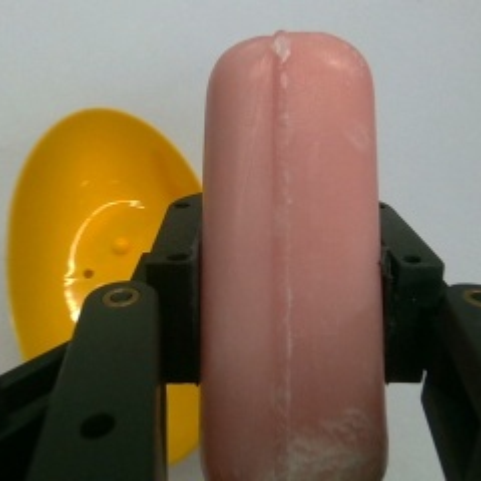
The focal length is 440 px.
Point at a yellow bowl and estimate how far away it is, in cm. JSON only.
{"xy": [105, 175], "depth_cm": 17.7}
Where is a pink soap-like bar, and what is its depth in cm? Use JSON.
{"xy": [291, 275], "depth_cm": 6.1}
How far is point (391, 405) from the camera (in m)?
0.196
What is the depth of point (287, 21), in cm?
27.4
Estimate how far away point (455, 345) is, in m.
0.068
